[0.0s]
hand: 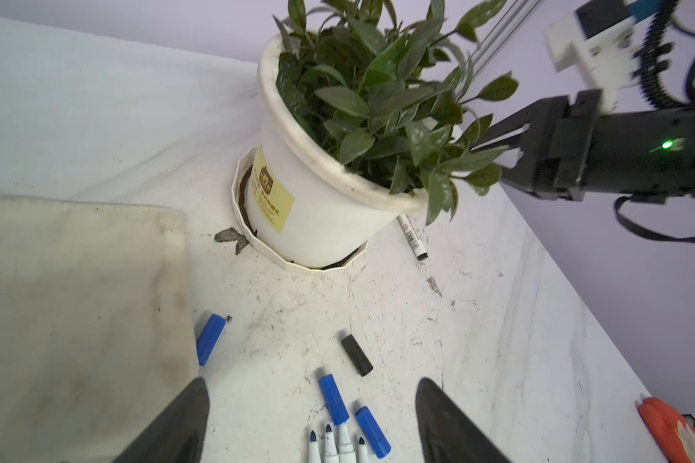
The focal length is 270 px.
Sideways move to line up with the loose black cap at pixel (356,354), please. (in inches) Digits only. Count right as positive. 1.6
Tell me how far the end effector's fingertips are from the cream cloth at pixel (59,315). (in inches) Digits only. 7.4
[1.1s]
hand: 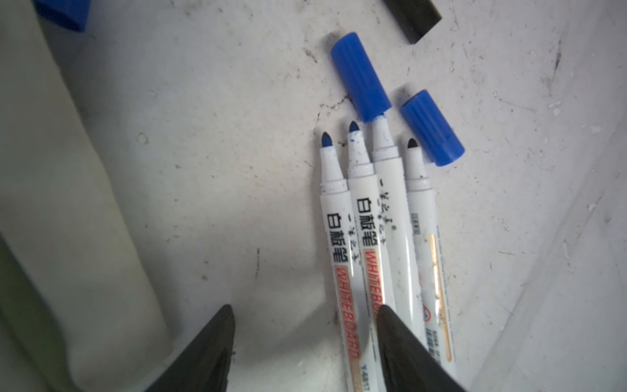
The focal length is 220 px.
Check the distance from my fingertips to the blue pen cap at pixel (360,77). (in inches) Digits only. 3.9
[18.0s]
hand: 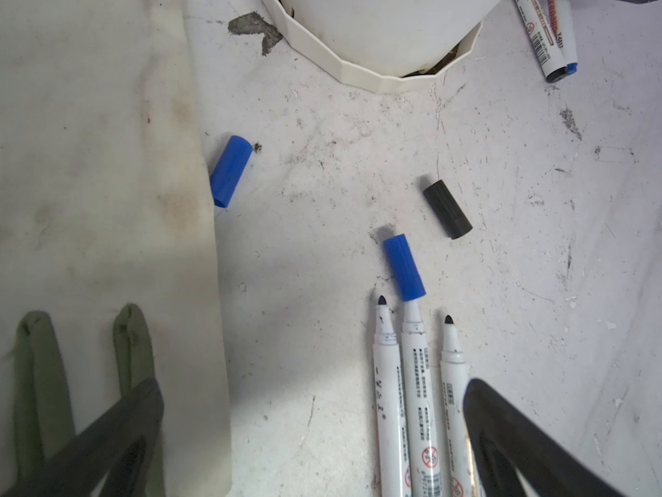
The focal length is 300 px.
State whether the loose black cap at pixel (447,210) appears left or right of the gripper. right
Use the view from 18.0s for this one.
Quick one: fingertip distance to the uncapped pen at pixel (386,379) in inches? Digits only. 2.7
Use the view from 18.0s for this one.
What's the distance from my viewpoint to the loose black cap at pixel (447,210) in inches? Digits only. 7.1
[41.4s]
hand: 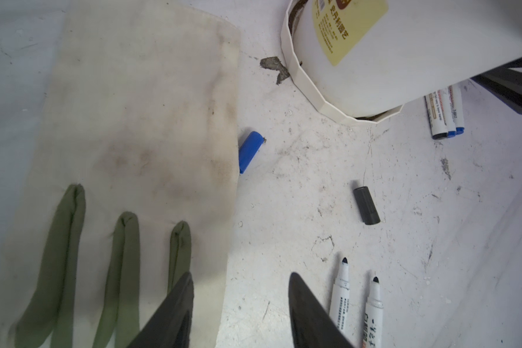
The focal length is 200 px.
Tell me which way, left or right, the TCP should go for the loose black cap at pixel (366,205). right
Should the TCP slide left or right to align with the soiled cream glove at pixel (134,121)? left
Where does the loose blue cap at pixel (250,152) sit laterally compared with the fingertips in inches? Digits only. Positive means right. 0.3
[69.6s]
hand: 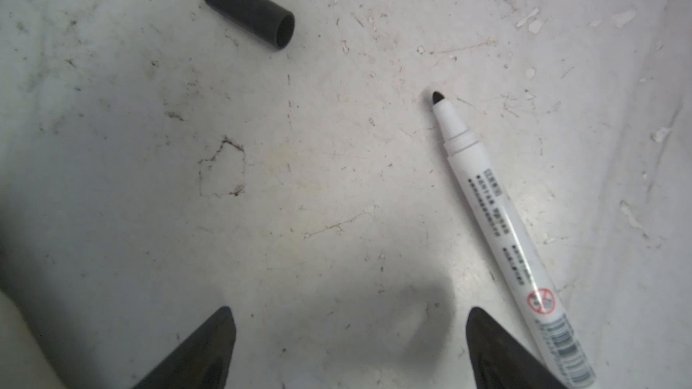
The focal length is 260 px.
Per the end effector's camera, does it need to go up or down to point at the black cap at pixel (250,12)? up
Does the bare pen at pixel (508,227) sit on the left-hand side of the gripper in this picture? No
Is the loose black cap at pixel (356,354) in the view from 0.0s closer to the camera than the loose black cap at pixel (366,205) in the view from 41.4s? No
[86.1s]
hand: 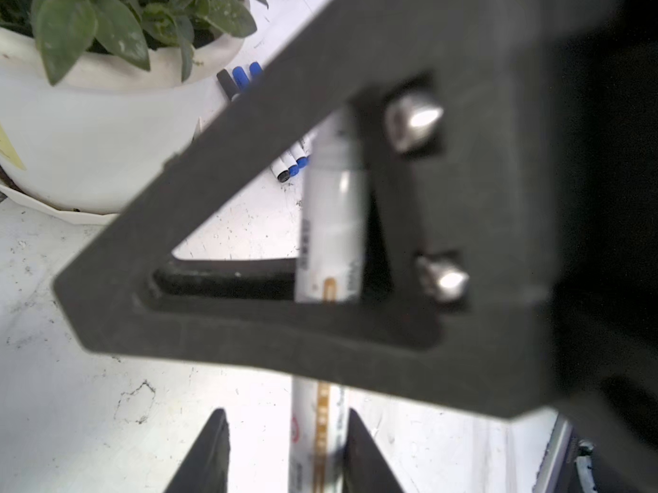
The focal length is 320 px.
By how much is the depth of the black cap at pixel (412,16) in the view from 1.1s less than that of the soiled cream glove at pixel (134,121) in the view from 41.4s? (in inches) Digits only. 1.6
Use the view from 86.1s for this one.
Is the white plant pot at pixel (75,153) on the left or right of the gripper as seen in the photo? left
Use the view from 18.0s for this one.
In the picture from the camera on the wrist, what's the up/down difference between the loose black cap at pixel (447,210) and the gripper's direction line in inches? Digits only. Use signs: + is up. 0.6
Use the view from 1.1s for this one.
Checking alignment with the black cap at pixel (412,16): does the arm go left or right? right
